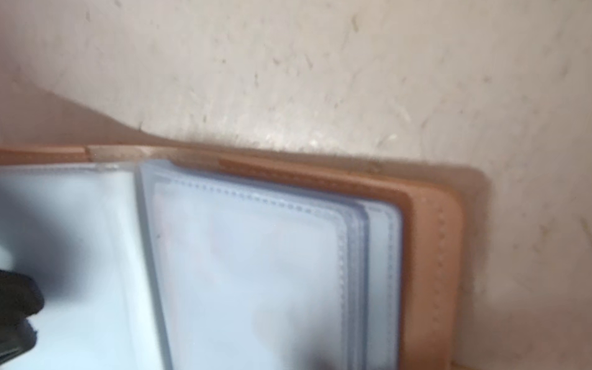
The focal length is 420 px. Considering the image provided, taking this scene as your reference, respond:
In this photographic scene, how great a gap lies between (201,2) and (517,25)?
0.214 feet

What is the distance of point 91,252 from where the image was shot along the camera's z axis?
0.132 m

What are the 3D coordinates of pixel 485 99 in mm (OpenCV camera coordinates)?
(35, -15, 75)

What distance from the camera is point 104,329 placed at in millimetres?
141

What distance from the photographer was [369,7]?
3.11 inches

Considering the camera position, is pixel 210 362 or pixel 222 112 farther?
pixel 210 362

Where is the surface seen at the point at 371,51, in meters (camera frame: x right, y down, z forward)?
(0.015, -0.024, 0.081)

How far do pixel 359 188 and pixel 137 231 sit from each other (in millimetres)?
71

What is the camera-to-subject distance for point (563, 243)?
0.253 feet

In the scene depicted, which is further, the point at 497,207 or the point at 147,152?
the point at 147,152

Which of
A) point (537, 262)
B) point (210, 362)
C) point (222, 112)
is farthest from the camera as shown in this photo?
point (210, 362)

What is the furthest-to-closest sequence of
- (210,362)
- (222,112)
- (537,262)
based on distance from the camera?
(210,362)
(222,112)
(537,262)

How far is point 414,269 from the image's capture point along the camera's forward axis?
9.1 centimetres

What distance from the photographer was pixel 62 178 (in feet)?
0.418

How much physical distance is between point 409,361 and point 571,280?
39 millimetres

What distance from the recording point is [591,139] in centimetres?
7.0

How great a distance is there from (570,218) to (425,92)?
3.5 centimetres

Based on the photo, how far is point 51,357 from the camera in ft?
0.503

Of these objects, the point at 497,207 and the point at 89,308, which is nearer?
the point at 497,207

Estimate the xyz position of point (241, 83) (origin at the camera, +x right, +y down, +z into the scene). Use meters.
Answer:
(-0.013, -0.022, 0.097)

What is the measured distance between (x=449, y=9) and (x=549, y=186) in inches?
1.39

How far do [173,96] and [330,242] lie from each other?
53mm

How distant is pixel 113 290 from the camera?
0.135m
